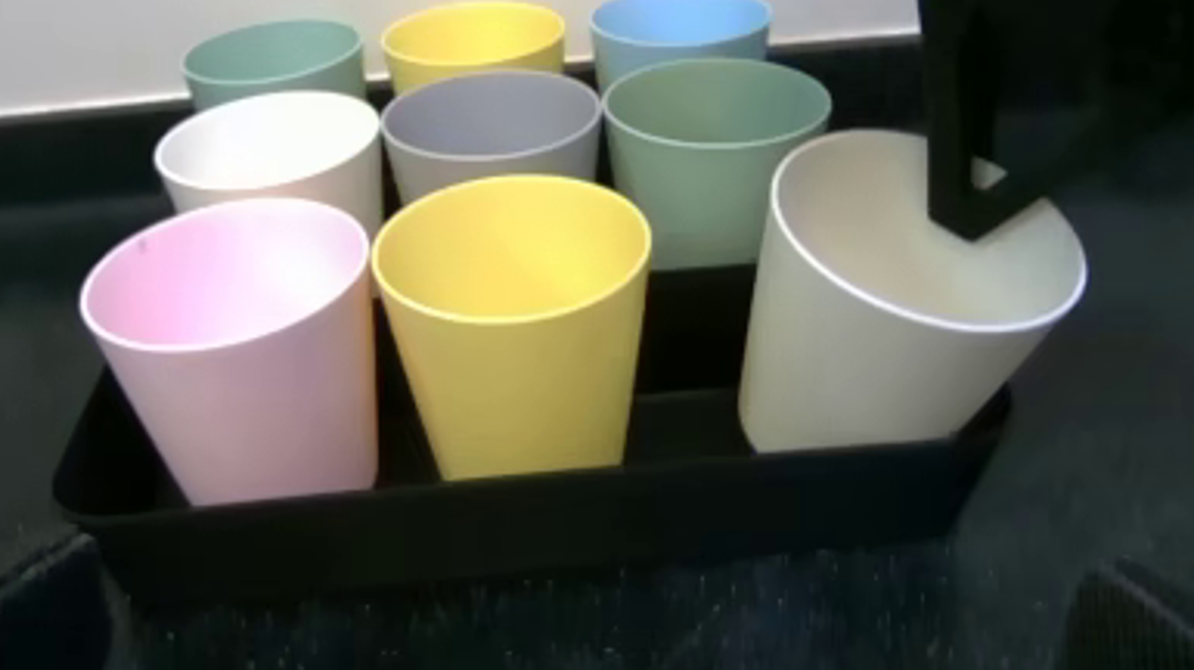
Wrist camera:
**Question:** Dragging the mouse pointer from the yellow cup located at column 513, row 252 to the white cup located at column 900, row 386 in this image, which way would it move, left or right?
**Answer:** Right.

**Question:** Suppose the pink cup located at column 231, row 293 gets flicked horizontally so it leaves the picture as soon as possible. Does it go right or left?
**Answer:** Left.

